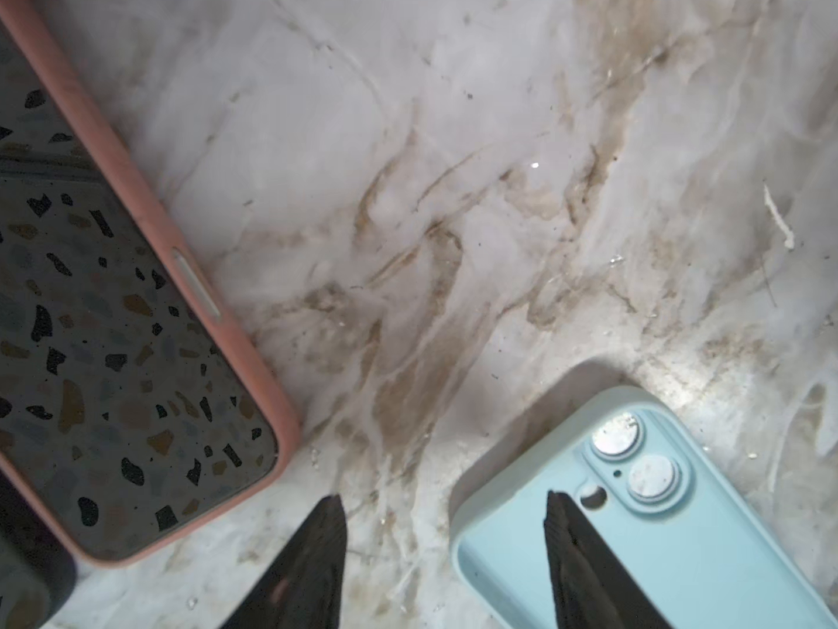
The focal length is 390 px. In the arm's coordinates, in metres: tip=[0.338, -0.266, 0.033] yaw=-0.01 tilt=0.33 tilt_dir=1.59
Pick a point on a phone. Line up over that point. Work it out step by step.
Phone: at (59, 308)
Going straight down, the gripper lands at: (445, 465)
Error right in the picture ≈ -0.100 m
Error up in the picture ≈ 0.047 m
Picture right, in the arm's axes = (cos(yaw), sin(yaw)) = (cos(-0.01), sin(-0.01)) = (1.000, -0.010)
Picture up, in the arm's axes = (-sin(yaw), cos(yaw)) = (0.010, 1.000)
Move = error right × picture right + error up × picture up = -0.100 × (1.000, -0.010) + 0.047 × (0.010, 1.000) = (-0.100, 0.048) m
Target = tip + move = (0.338, -0.266) + (-0.100, 0.048) = (0.238, -0.218) m
Distance to move = √((-0.100)² + 0.048²) = 0.111 m
Already lined up (within 0.02 m)? 0.111 ≥ 0.02, so no
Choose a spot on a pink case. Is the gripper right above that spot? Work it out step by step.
Pink case: at (13, 7)
Going straight down, the gripper lands at: (445, 465)
Error right in the picture ≈ -0.100 m
Error up in the picture ≈ 0.113 m
Picture right, in the arm's axes = (cos(yaw), sin(yaw)) = (cos(-0.01), sin(-0.01)) = (1.000, -0.010)
Picture up, in the arm's axes = (-sin(yaw), cos(yaw)) = (0.010, 1.000)
Move = error right × picture right + error up × picture up = -0.100 × (1.000, -0.010) + 0.113 × (0.010, 1.000) = (-0.099, 0.114) m
Target = tip + move = (0.338, -0.266) + (-0.099, 0.114) = (0.239, -0.152) m
Distance to move = √((-0.099)² + 0.114²) = 0.151 m
Lined up (within 0.02 m)? 0.151 ≥ 0.02, so no
